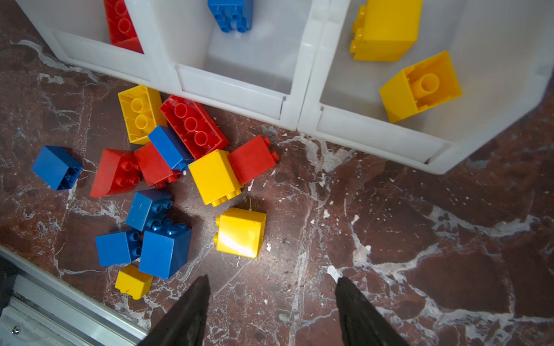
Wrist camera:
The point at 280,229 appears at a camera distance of 0.203 meters.
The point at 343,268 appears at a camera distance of 0.197 meters.
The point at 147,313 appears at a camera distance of 0.227 meters.
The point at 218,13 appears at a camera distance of 0.168 meters.
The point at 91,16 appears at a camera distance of 0.198 meters.
